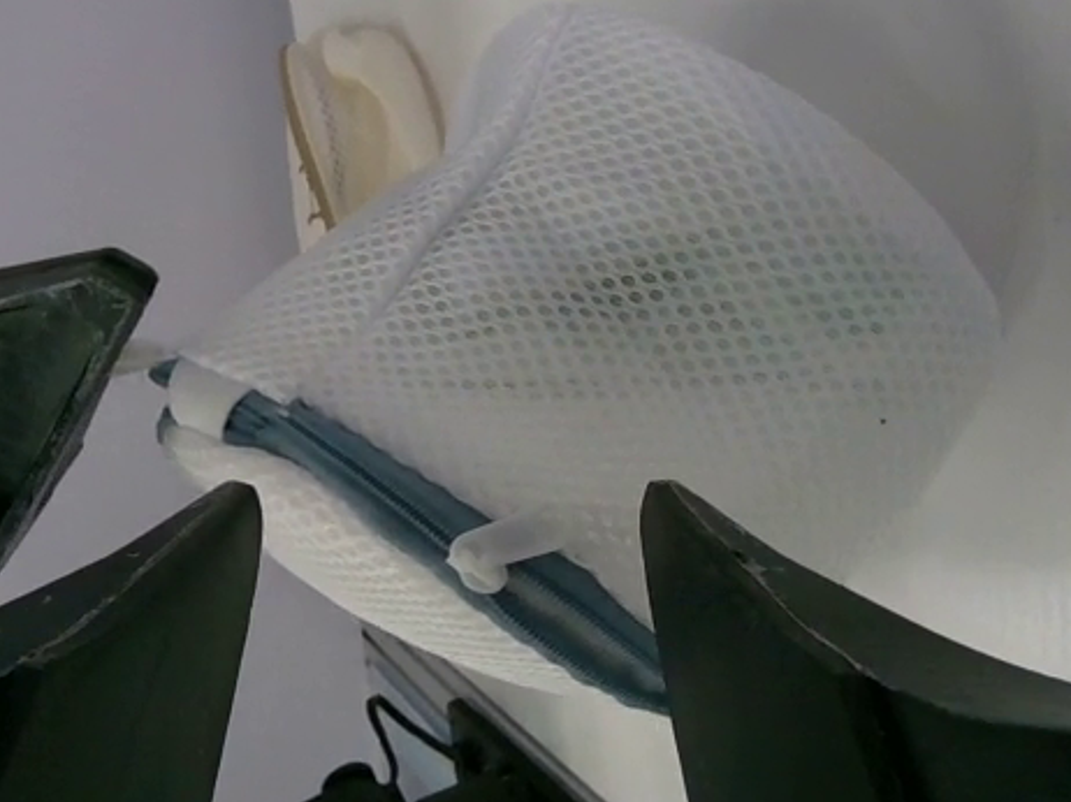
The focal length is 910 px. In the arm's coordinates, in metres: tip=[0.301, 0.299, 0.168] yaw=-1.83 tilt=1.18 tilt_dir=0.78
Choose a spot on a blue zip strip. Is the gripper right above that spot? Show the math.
Blue zip strip: at (552, 606)
Spot straight below the gripper: (788, 417)
Offset right in the image ≈ 0.005 m (measured parallel to the ground, though from here the point appears left of the landing spot)
Offset up in the image ≈ -0.024 m
Image right, in the arm's axes = (cos(yaw), sin(yaw)) = (cos(-1.83), sin(-1.83)) = (-0.256, -0.967)
Image up, in the arm's axes = (-sin(yaw), cos(yaw)) = (0.967, -0.256)
Move = offset right * image right + offset up * image up = 0.005 * (-0.256, -0.967) + (-0.024) * (0.967, -0.256) = (-0.024, 0.001) m
New position = tip + move = (0.301, 0.299) + (-0.024, 0.001) = (0.277, 0.300) m
Distance to move = sqrt((-0.024)^2 + 0.001^2) = 0.024 m
Lined up (within 0.02 m)? 0.024 >= 0.02, so no
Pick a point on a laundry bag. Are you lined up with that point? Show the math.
Laundry bag: at (650, 272)
Spot straight below the gripper: (788, 417)
Offset right in the image ≈ -0.025 m
Offset up in the image ≈ 0.025 m
Image right, in the arm's axes = (cos(yaw), sin(yaw)) = (cos(-1.83), sin(-1.83)) = (-0.256, -0.967)
Image up, in the arm's axes = (-sin(yaw), cos(yaw)) = (0.967, -0.256)
Move = offset right * image right + offset up * image up = -0.025 * (-0.256, -0.967) + 0.025 * (0.967, -0.256) = (0.031, 0.018) m
New position = tip + move = (0.301, 0.299) + (0.031, 0.018) = (0.332, 0.317) m
Distance to move = sqrt(0.031^2 + 0.018^2) = 0.036 m
Lined up (within 0.02 m)? 0.036 >= 0.02, so no
